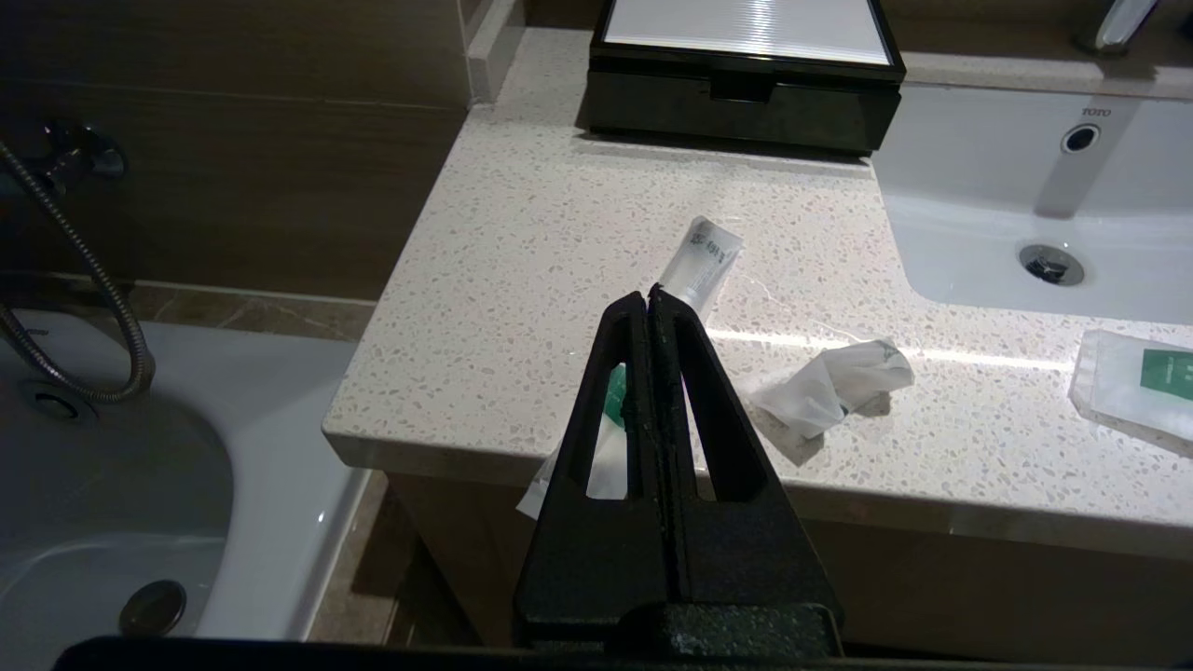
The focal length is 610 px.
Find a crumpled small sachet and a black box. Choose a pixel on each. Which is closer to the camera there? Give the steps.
Crumpled small sachet: at (829, 390), depth ≈ 28.5 cm
Black box: at (747, 64), depth ≈ 40.6 cm
Comparison: 28.5 < 40.6
Closer to the camera: crumpled small sachet
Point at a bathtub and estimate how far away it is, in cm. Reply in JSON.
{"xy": [112, 523], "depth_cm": 87.7}
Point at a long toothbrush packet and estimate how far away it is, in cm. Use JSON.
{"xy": [699, 261], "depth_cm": 35.3}
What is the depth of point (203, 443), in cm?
66.7
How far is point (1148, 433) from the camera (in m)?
0.295
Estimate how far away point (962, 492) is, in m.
0.276
